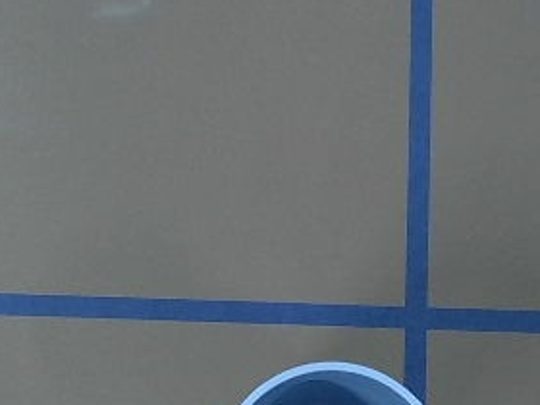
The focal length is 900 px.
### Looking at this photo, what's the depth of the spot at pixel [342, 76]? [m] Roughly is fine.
0.43 m

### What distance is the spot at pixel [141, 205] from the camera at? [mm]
416 mm

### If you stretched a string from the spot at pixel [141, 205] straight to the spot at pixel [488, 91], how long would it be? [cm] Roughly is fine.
17 cm

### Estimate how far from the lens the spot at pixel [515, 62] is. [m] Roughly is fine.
0.43 m

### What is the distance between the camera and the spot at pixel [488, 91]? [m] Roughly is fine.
0.43 m

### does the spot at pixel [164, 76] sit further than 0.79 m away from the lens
Nope

